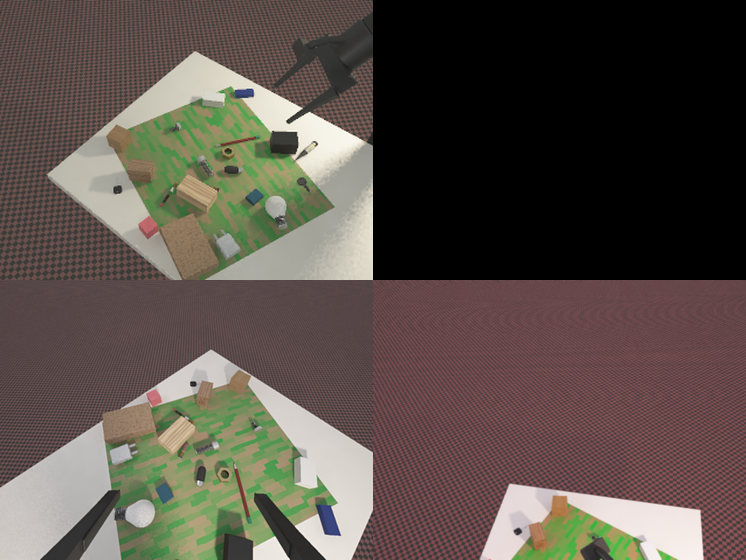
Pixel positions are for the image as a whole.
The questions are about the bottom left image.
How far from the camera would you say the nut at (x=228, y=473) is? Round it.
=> 16 inches
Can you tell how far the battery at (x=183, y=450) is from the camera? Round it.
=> 17 inches
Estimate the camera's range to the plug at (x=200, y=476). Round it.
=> 15 inches
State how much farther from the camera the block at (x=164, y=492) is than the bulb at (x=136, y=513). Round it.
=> 2 inches
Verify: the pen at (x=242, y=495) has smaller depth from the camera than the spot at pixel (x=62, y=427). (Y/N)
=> Y
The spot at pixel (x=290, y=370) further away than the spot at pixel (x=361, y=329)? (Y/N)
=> N
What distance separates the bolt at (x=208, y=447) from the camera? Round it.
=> 17 inches
